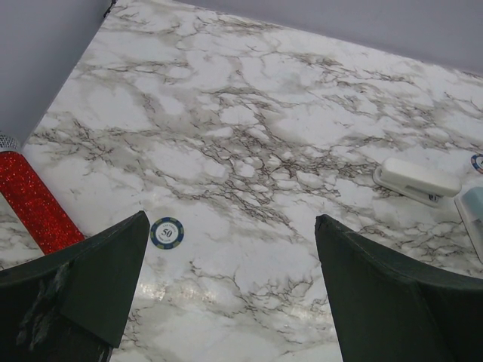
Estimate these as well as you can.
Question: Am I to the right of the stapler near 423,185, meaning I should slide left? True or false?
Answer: false

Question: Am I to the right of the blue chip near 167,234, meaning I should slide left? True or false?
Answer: true

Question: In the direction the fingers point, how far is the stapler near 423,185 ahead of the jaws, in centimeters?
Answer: 17.4 centimeters

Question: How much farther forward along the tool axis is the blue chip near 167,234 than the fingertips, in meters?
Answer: 0.101 meters

